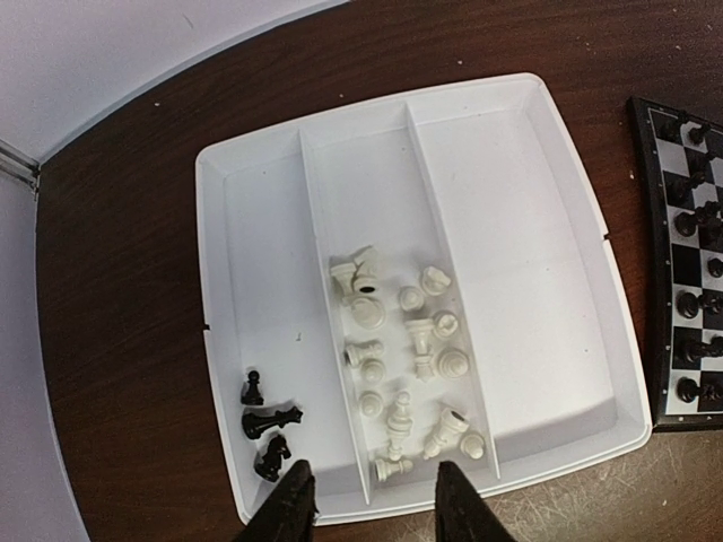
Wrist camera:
### Who is nearer to the camera, point 125,279 or point 69,117?
Point 125,279 is nearer the lens.

### Who is nearer to the camera, point 251,89 or point 397,403?
Point 397,403 is nearer the lens.

### Give me the depth of point 566,227. A rough figure will do.
Depth: 0.25 m.

### How far does the camera sit from point 386,158? A rough figure will do.
I'd say 0.28 m.

### Where along the depth axis is point 410,154, counting from the camera? A rough figure will do.
Its depth is about 0.28 m.

